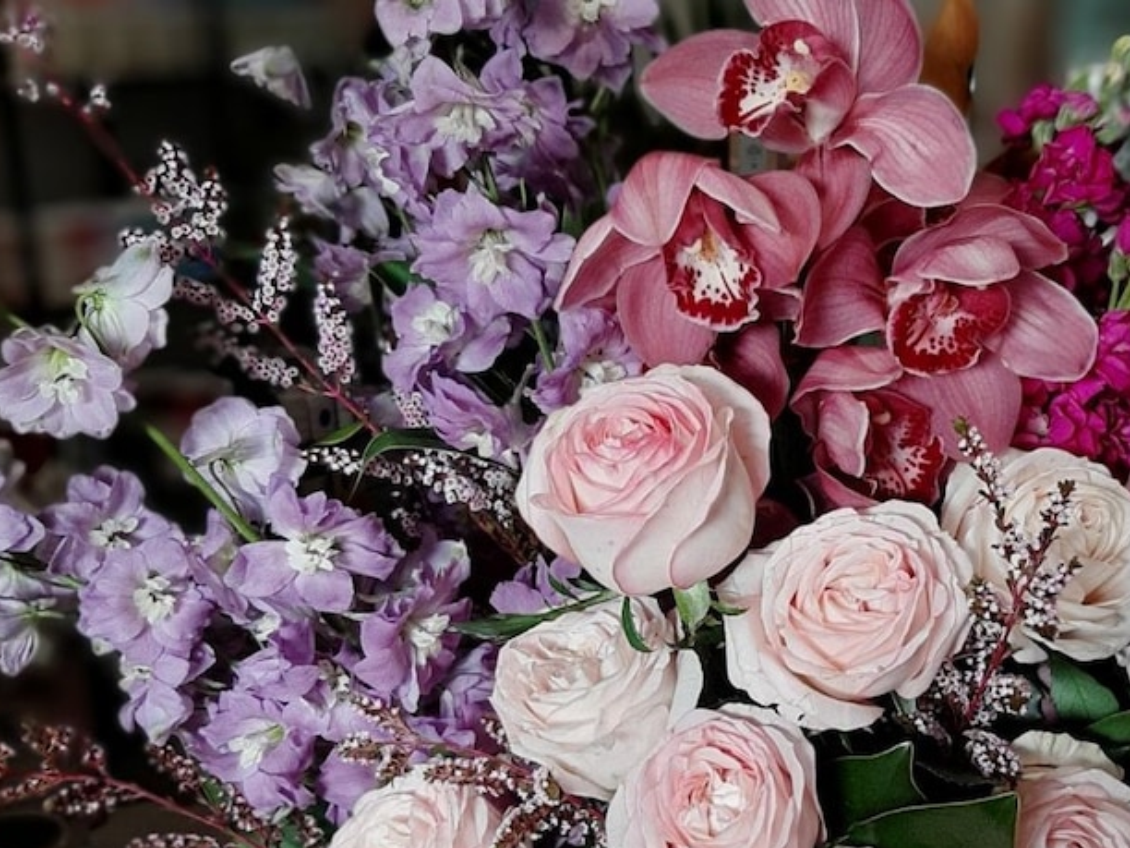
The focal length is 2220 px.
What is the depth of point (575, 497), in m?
0.610
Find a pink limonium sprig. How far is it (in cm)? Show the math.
Position in the image: (997, 621)
Edges: (975, 762), (979, 433)
Apparent span = √((979 − 975)² + (762 − 433)²) = 329 px
Physical span ≈ 9.2 cm
Depth = focal length × physical span ÷ apparent span = 2220 × 9.2 ÷ 329 = 62.1 cm
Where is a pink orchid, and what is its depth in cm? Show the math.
Position in the image: (957, 314)
Edges: (809, 281), (1093, 344)
Apparent span = √((1093 − 809)² + (344 − 281)²) = 291 px
Physical span ≈ 8.6 cm
Depth = focal length × physical span ÷ apparent span = 2220 × 8.6 ÷ 291 = 65.6 cm
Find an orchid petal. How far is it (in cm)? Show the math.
Position in the image: (985, 228)
Edges: (898, 248), (1066, 244)
Apparent span = √((1066 − 898)² + (248 − 244)²) = 168 px
Physical span ≈ 4.9 cm
Depth = focal length × physical span ÷ apparent span = 2220 × 4.9 ÷ 168 = 64.8 cm
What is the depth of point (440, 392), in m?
0.653
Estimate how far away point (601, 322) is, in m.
0.662
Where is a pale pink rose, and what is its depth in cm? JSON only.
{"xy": [717, 834], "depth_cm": 59.4}
